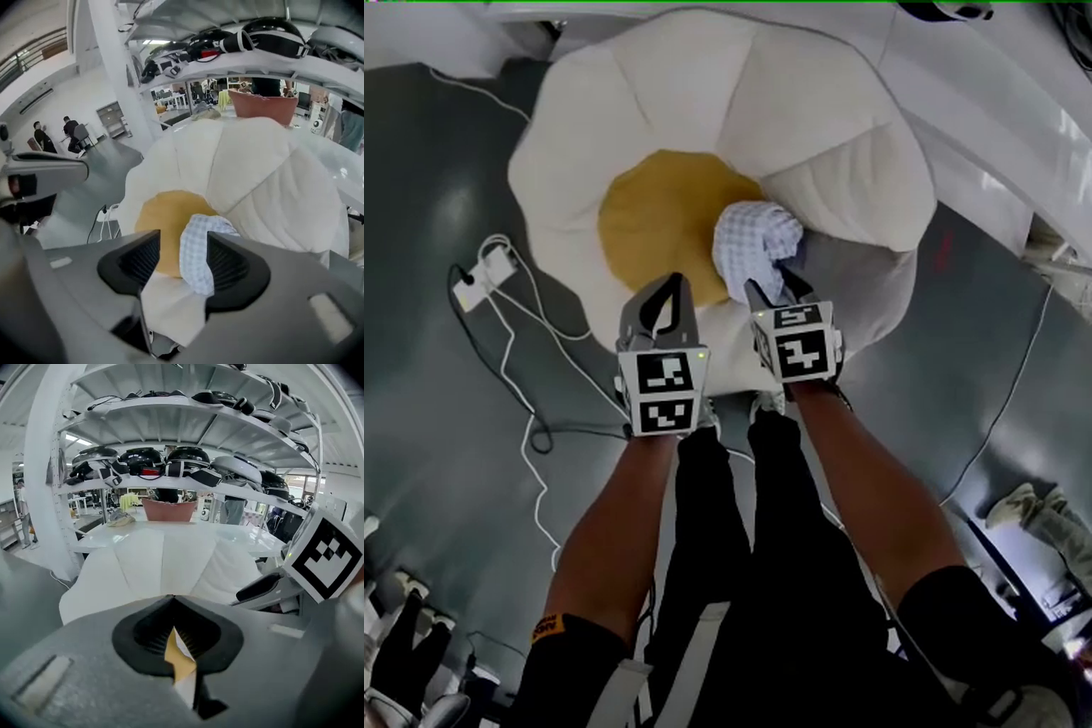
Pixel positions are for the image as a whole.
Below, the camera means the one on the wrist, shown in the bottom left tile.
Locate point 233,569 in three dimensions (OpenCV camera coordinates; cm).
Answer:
(20.9, 9.7, 41.9)

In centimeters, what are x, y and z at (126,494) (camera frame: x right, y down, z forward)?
(-193.1, -182.1, 328.9)

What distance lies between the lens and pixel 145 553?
459 mm

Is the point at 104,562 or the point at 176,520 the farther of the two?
the point at 176,520

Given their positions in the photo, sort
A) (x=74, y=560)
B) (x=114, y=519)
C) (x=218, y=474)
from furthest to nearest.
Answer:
1. (x=114, y=519)
2. (x=74, y=560)
3. (x=218, y=474)

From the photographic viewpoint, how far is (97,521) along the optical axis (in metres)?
0.967

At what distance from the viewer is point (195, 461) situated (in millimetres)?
503

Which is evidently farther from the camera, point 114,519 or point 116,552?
point 114,519

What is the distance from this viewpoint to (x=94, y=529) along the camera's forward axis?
2.743ft

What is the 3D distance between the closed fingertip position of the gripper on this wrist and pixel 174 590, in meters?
0.392

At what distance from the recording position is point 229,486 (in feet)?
1.559

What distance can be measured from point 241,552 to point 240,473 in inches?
17.35

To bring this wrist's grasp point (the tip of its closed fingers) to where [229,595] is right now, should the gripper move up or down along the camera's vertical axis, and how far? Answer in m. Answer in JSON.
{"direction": "down", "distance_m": 0.153}

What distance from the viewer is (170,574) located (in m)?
0.471

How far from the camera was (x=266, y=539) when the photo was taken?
0.913 metres

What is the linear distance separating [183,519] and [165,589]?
0.887 metres

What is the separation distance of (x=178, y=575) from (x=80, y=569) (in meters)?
0.872

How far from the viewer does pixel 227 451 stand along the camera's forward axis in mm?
793

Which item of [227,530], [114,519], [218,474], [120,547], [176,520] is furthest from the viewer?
[176,520]

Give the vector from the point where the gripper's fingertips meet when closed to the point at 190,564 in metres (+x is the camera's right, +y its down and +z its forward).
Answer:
(0.039, 0.030, 0.347)

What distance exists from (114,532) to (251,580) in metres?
0.985

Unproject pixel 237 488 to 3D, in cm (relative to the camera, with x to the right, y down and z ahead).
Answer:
(29.1, -29.4, 48.5)

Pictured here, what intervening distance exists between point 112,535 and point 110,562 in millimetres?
445

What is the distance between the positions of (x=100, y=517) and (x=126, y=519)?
42.3 centimetres

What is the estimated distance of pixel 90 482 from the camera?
1.261ft

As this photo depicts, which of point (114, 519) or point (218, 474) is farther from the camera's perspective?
point (114, 519)

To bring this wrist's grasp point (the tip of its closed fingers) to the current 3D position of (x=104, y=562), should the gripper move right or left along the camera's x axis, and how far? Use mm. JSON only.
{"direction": "left", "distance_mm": 335}
